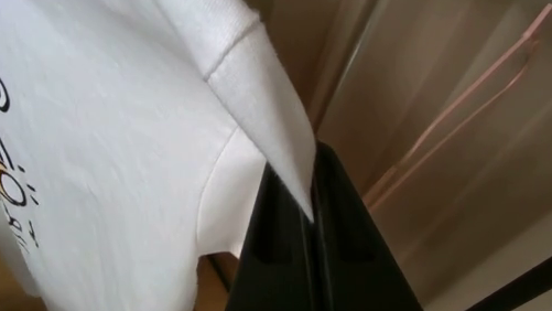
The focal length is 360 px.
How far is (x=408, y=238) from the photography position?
709 mm

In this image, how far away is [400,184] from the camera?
0.631 meters

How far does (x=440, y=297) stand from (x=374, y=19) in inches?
19.73

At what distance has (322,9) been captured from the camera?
0.709m

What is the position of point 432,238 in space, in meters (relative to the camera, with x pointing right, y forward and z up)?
(0.291, 0.649, -0.155)

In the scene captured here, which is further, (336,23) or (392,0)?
(336,23)

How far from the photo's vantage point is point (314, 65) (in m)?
0.776

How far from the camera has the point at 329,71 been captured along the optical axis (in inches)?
26.11

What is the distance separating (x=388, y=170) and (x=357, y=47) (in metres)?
0.229

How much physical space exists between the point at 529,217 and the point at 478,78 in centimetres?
19.8

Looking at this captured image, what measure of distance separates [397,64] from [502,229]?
0.301m

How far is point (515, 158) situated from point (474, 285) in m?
0.227

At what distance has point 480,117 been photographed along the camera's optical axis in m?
0.493

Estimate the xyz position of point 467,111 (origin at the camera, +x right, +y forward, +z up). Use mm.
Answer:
(271, 499, 61)

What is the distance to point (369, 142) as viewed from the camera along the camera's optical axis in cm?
71.4

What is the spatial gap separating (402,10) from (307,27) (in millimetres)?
257

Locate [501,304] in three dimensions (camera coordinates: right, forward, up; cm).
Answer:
(19.8, 30.2, -13.1)

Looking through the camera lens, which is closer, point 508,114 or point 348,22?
point 508,114

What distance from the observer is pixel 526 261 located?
1.594 feet

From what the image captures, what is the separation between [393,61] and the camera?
0.587 metres

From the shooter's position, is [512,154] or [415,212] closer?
[512,154]
